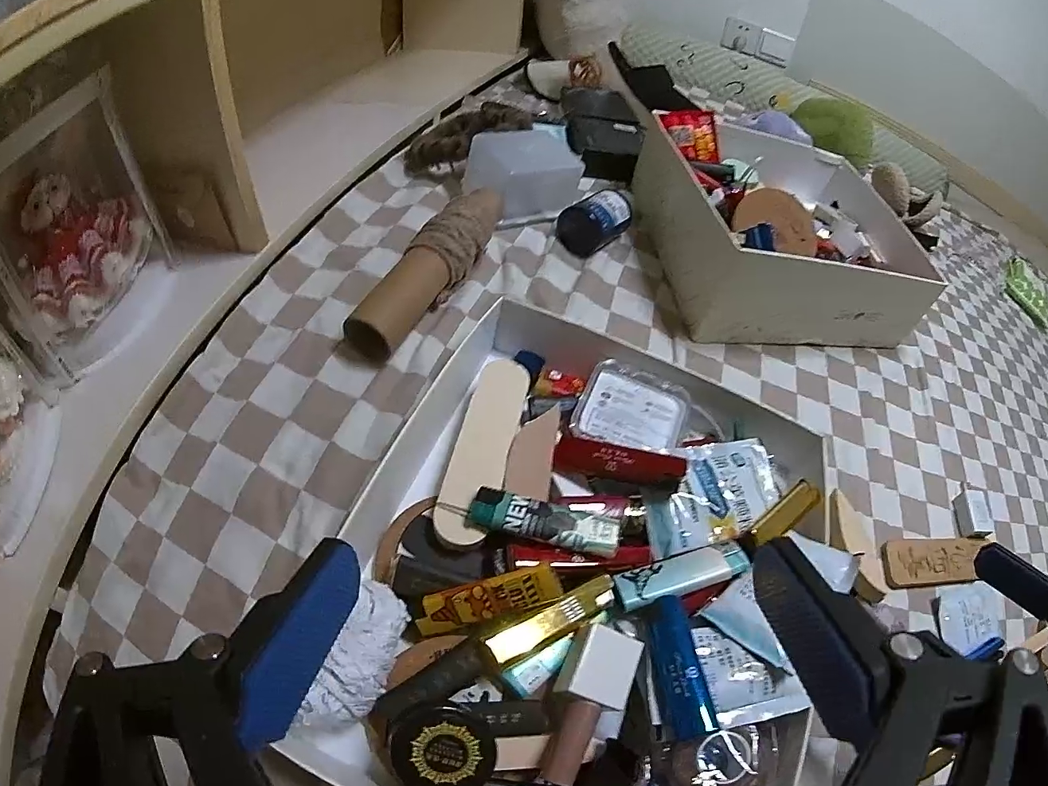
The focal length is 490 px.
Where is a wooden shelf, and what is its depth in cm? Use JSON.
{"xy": [255, 99], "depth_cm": 48.8}
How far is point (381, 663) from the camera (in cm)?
19.5
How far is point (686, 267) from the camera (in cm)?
44.0
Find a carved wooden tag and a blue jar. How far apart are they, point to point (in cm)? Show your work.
Carved wooden tag: at (932, 562), depth ≈ 31.5 cm
Blue jar: at (593, 222), depth ≈ 43.8 cm
Offset across the image ≈ 42.6 cm
Depth offset = 43.8 − 31.5 = 12.3 cm
Straight-line distance = √(offset across the image² + depth offset²) = √(42.6² + 12.3²) = 44.3 cm
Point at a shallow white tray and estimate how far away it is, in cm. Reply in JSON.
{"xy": [430, 409], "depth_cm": 28.9}
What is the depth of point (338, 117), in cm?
53.1
